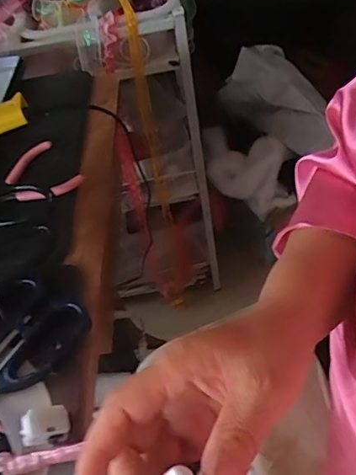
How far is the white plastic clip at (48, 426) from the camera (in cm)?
30.2
